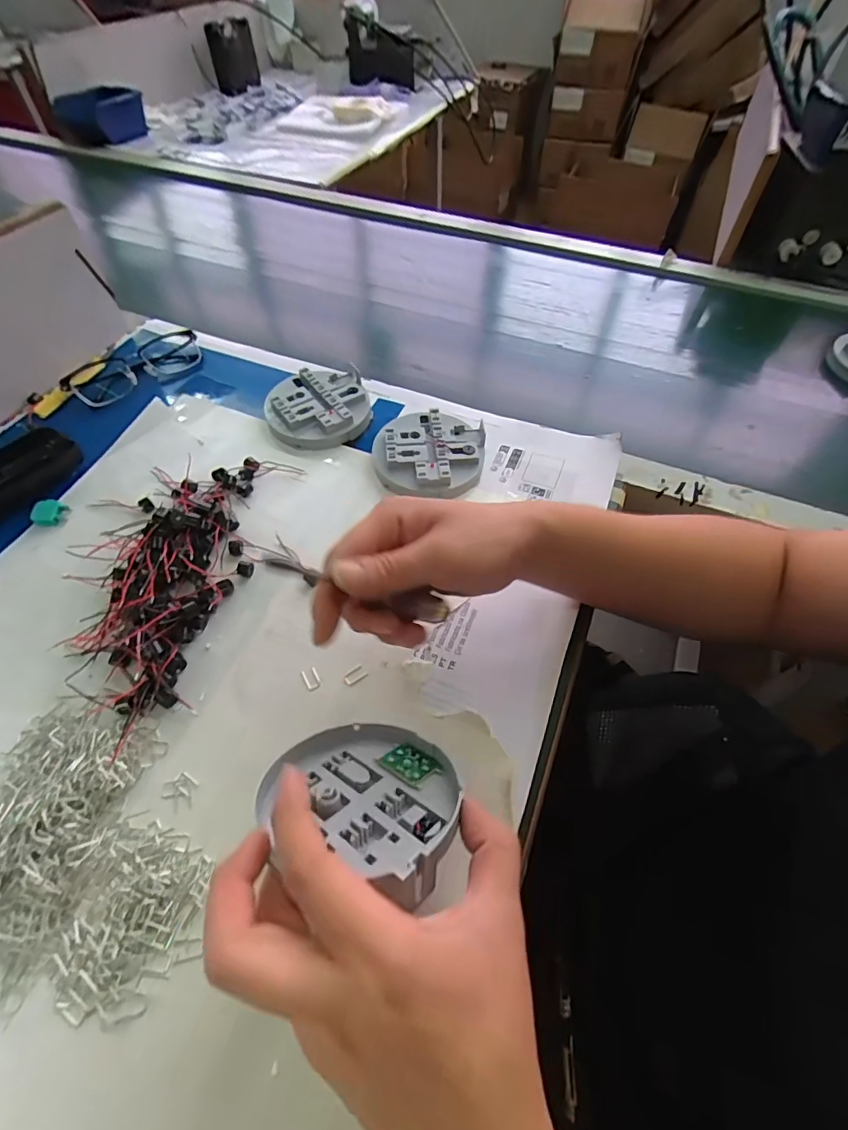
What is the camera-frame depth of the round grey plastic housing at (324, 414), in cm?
48.2
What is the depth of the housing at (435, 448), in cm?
44.9
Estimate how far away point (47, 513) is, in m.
0.403
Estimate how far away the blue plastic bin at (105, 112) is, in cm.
93.1
